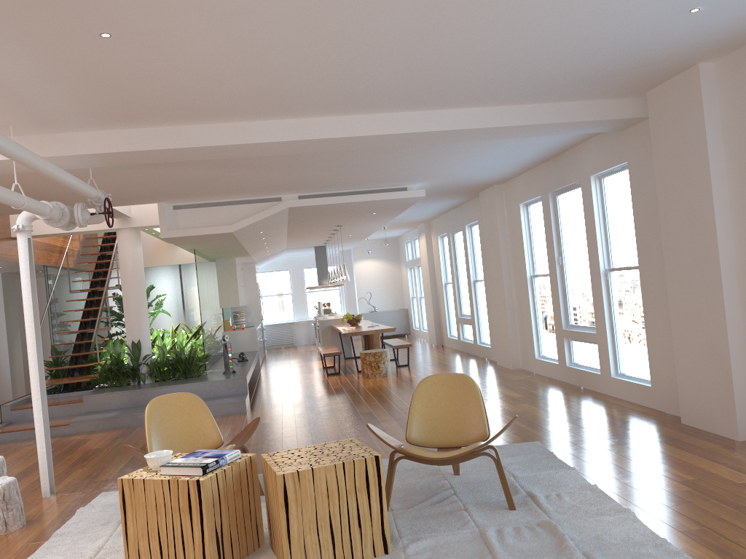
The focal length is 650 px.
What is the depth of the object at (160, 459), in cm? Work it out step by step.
Edges: (144, 457), (172, 457)
True size: about 15.2 cm
Apparent size = 172 - 144 = 28 px
Depth = focal length * true size / apparent size = 650 * 15.2 / 28 = 352.9 cm
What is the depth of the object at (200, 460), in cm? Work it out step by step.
Edges: (163, 475), (237, 449)
True size: about 42.8 cm
Apparent size = sqrt((237 - 163)^2 + (475 - 449)^2) = 78 px
Depth = focal length * true size / apparent size = 650 * 42.8 / 78 = 356.7 cm
